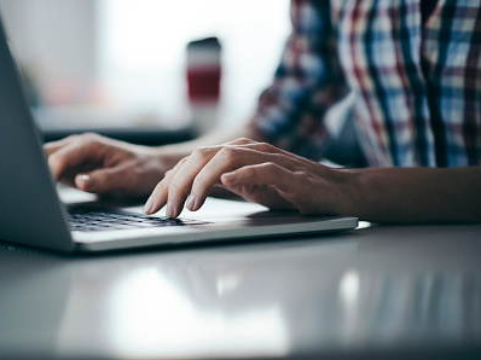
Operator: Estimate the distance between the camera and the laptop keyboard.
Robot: 760 millimeters
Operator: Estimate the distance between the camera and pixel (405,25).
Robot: 1129 millimeters
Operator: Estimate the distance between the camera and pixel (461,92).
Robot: 1089 millimeters
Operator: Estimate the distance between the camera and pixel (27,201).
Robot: 635 millimeters
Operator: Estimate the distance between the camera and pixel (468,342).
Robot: 493 millimeters
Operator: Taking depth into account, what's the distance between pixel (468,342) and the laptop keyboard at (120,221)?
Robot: 338 millimeters
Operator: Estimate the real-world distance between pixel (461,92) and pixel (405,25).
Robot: 109 millimeters
